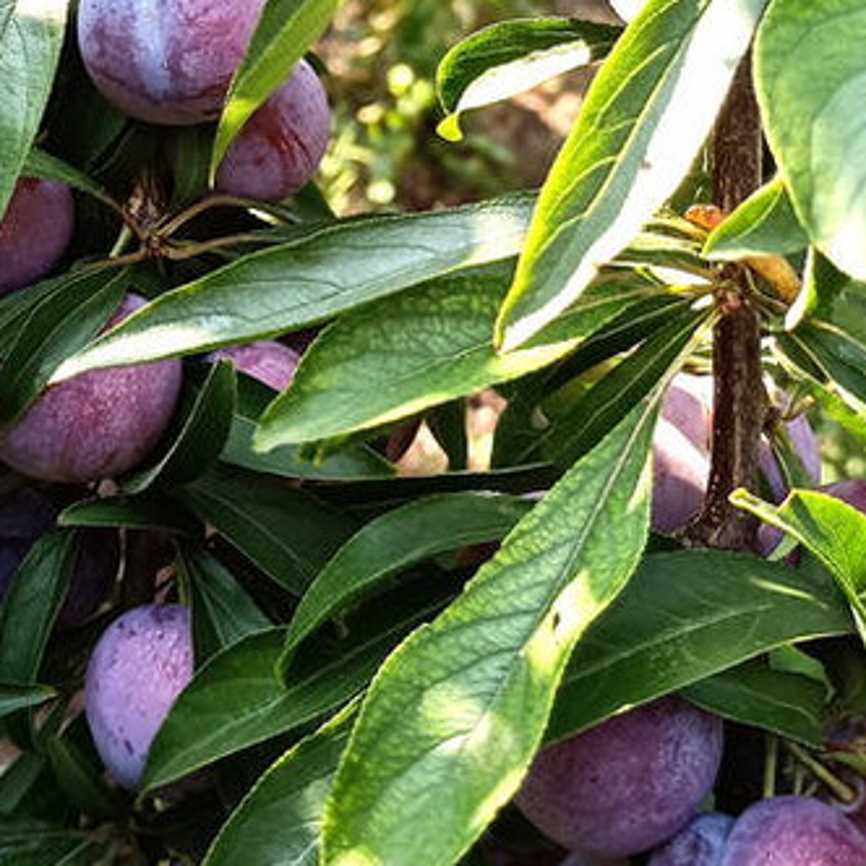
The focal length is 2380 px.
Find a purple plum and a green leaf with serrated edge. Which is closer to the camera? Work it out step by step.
Purple plum: pixel (89, 421), depth ≈ 51.4 cm
Green leaf with serrated edge: pixel (481, 687), depth ≈ 40.3 cm
Compare the depths: 40.3 < 51.4
Closer to the camera: green leaf with serrated edge
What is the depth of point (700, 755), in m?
0.472
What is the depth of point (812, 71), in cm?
37.7
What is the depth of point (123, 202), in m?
0.557
